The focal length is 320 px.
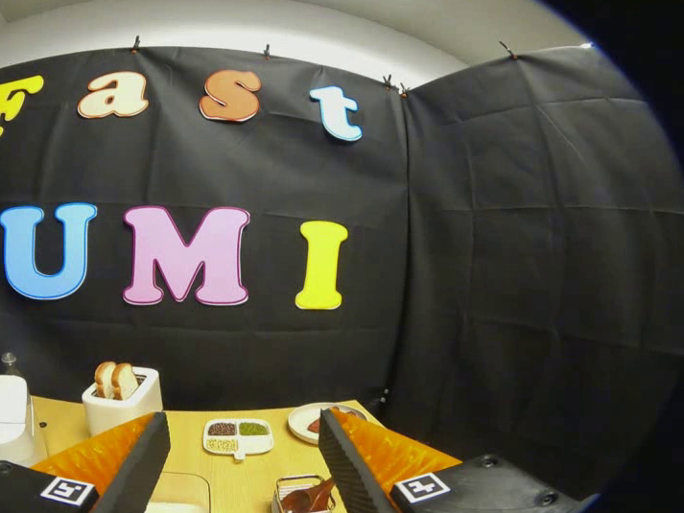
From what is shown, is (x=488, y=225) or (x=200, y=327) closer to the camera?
(x=200, y=327)

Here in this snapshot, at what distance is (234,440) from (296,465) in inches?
6.27

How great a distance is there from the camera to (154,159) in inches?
28.83

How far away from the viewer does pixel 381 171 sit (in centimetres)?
121.5

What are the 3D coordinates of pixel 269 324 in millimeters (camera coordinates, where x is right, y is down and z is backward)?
(-213, 232, -886)

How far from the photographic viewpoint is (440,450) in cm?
86.2

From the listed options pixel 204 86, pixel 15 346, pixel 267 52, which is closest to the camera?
pixel 15 346

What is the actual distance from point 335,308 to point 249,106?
83.6 cm

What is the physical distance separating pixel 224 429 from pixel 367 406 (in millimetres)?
657

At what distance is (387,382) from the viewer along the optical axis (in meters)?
1.14

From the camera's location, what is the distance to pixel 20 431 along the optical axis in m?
0.17

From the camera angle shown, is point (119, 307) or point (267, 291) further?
point (267, 291)

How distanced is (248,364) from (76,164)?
86.6 centimetres

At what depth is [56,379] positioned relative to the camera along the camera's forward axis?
0.52 meters

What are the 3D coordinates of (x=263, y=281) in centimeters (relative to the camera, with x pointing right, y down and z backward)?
(-23.1, 8.4, -88.8)

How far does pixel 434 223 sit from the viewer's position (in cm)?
116.1

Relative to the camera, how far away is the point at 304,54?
3.809ft

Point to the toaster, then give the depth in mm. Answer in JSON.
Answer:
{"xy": [121, 409], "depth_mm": 385}
